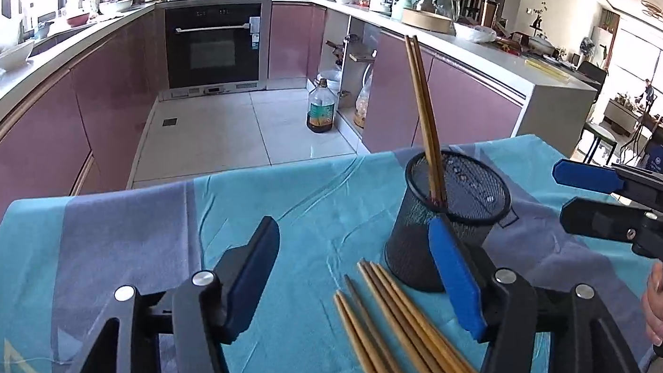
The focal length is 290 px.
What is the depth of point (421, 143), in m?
1.124
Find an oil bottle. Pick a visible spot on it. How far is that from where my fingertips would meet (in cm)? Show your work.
Where the fingertips would meet: at (352, 221), depth ≈ 13.1 cm
Oil bottle: at (321, 107), depth ≈ 177.5 cm
Forward = object depth − fingertip depth = 177.5 − 13.1 = 164.4 cm
Right of the fingertips ≈ -19.6 cm
Down from the fingertips ≈ -27.6 cm
Total distance = √(forward² + right² + down²) = √(164.4² + (-19.6)² + (-27.6)²) = 167.8 cm
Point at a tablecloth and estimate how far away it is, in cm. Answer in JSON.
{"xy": [303, 199], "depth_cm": 30.3}
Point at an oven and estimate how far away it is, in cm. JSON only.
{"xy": [213, 44], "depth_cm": 190.2}
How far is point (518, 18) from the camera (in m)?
3.642
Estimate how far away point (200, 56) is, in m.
1.904
